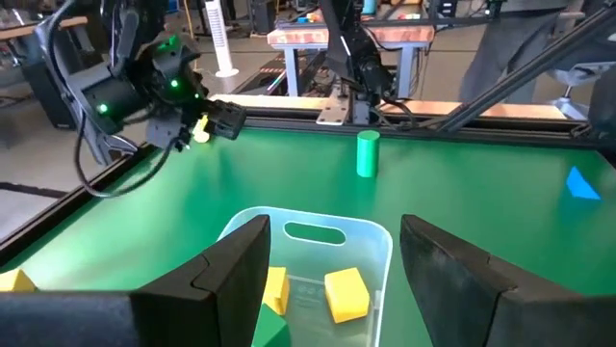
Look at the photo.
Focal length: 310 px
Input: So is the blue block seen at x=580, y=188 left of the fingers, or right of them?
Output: Right.
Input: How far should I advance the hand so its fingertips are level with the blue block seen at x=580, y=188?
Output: Roughly 25.9 cm.
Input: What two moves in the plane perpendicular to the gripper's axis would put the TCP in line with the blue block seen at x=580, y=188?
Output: Right: 32.4 cm / down: 8.9 cm.
